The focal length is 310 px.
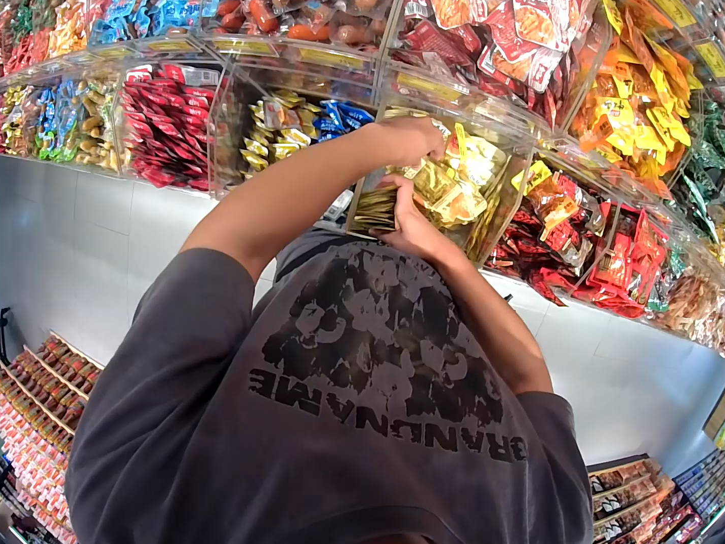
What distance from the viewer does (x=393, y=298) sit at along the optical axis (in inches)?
14.07

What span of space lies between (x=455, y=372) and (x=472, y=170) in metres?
0.359

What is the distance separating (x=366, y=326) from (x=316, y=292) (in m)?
0.063

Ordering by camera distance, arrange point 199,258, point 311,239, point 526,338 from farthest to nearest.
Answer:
point 311,239 → point 526,338 → point 199,258

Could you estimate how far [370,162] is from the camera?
33.1 cm

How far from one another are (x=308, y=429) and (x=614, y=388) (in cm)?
283.7

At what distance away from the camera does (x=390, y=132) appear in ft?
1.151

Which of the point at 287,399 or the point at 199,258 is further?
the point at 199,258

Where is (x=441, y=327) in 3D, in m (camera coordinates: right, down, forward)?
(0.091, 0.064, 0.345)

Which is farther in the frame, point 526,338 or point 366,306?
point 526,338

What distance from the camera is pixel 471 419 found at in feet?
0.705

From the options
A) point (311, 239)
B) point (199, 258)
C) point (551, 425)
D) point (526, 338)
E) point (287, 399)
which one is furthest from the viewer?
point (311, 239)

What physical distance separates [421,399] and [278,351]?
11.6 centimetres

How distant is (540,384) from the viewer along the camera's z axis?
336 mm

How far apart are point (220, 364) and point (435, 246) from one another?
1.103 feet

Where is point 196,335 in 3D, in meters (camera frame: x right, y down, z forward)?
(-0.113, 0.044, 0.186)

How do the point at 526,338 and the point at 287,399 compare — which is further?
the point at 526,338

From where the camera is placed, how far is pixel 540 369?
1.142 feet

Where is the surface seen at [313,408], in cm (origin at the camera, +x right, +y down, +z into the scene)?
(-3.1, 8.7, 18.2)

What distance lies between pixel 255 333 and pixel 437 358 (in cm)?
17.2

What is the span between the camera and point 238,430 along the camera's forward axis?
0.149 metres

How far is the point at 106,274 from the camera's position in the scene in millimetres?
1208

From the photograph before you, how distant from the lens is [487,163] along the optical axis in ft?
1.562
